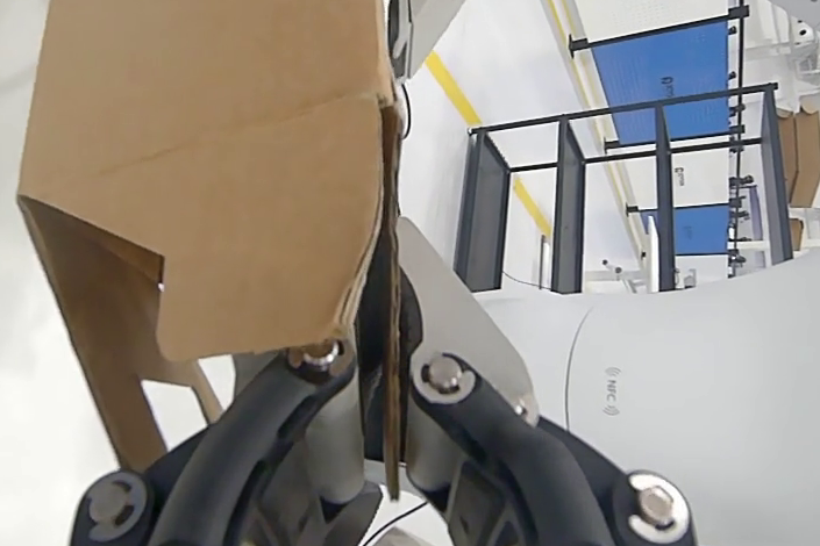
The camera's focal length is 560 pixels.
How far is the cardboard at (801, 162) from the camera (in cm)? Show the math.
Real span: about 30.6 cm
Endpoints: (799, 111), (803, 207)
Span in pixels = sqrt((803 - 799)^2 + (207 - 111)^2) = 96 px
Depth = focal length * real span / span in pixels = 560 * 30.6 / 96 = 178.5 cm
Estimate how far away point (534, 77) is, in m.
3.142
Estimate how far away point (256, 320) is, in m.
0.088
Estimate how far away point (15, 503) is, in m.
0.232
